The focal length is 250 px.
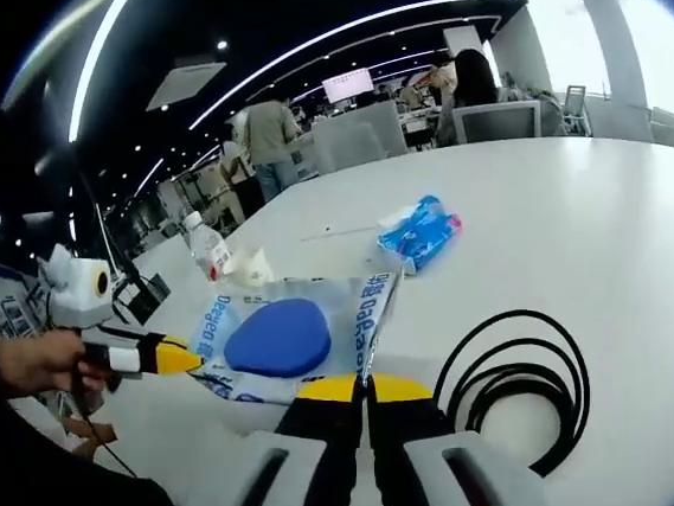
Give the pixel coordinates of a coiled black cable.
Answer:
(515, 371)

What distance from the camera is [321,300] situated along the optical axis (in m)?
0.210

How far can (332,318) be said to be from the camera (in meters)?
0.192

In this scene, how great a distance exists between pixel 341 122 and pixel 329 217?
0.804m

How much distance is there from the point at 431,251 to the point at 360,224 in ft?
0.711

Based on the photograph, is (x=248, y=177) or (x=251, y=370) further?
(x=248, y=177)

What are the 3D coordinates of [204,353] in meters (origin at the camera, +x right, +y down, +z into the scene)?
(-0.134, 0.097, 0.209)

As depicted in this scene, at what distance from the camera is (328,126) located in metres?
1.209

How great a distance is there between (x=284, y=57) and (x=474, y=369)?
522.8 centimetres

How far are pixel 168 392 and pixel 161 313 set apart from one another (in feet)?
1.178

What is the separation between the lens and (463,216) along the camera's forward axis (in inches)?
15.65

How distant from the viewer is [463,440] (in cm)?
5.1

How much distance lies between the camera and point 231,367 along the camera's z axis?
0.603 feet

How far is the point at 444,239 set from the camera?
342 millimetres

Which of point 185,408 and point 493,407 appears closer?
point 493,407

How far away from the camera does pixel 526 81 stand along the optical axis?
2795 mm

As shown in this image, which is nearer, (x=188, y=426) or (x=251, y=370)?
(x=251, y=370)

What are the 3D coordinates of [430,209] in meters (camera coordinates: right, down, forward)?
(0.145, -0.069, 0.368)
